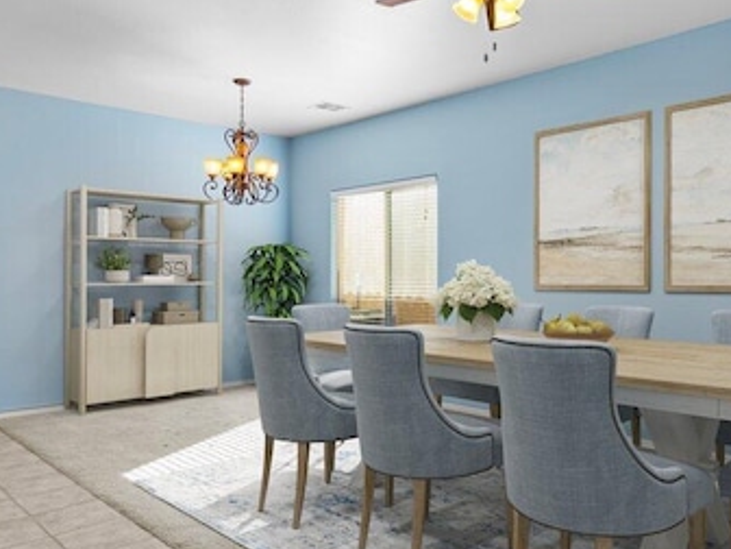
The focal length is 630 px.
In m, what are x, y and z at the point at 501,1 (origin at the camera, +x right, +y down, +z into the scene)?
(0.58, -1.14, 2.66)

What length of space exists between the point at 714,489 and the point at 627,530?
62 cm

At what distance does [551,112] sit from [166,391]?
4209mm

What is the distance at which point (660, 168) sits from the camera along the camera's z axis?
4.14m

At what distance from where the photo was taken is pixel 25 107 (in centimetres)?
577

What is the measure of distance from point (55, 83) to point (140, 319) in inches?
83.2

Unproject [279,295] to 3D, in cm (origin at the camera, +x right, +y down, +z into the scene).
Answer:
(-87, 23, 678)

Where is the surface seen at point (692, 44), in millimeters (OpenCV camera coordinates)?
(2141, -1490, 3996)

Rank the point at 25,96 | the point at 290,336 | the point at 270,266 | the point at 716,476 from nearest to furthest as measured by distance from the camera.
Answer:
the point at 716,476, the point at 290,336, the point at 25,96, the point at 270,266

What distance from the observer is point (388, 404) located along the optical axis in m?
2.39

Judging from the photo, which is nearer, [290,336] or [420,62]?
[290,336]

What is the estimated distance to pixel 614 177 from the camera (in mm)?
4397

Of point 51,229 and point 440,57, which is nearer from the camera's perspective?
point 440,57

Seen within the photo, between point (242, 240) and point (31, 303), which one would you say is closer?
point (31, 303)

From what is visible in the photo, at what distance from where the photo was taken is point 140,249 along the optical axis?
21.3ft

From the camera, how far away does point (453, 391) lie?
388 centimetres

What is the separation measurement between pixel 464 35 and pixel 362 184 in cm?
247

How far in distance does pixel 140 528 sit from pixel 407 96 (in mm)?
4111

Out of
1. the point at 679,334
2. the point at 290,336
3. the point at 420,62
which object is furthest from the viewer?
the point at 420,62

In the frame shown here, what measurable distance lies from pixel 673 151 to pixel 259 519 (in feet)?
11.1

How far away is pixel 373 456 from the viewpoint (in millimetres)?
2486

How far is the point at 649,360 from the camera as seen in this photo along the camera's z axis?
2.35 m

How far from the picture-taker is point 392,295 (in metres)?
6.27
